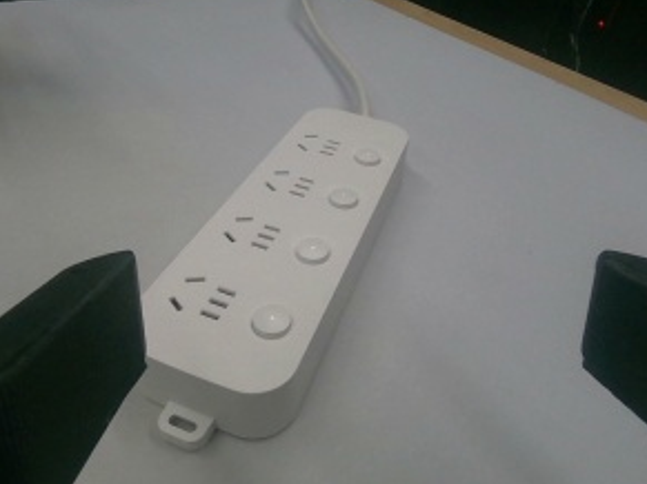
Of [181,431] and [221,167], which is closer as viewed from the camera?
[181,431]

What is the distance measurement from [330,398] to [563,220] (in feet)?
0.638

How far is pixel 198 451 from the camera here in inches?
6.73

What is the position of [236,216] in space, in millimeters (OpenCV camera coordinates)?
(-40, -12, 221)

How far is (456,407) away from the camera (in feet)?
0.645

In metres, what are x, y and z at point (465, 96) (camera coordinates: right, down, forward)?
(0.122, -0.126, 0.417)

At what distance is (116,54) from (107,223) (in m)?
0.227

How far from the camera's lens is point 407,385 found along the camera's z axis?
0.662ft

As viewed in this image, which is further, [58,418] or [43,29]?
[43,29]

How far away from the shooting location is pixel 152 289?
0.184 meters

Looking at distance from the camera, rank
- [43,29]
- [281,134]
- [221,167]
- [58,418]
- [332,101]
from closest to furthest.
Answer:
[58,418] < [221,167] < [281,134] < [332,101] < [43,29]

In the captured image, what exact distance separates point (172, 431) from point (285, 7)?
51.3 cm

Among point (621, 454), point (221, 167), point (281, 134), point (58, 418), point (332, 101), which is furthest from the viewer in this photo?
point (332, 101)

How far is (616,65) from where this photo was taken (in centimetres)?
175.4

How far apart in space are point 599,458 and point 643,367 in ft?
0.446

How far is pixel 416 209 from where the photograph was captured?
292 millimetres

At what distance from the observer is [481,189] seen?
31.4 centimetres

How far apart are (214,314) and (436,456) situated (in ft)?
0.321

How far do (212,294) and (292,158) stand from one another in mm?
104

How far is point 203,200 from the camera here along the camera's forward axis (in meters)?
0.276

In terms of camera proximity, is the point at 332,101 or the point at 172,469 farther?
the point at 332,101

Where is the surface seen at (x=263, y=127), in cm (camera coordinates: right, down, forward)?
(-4.3, -8.2, 34.4)

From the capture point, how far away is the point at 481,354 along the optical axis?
218 millimetres
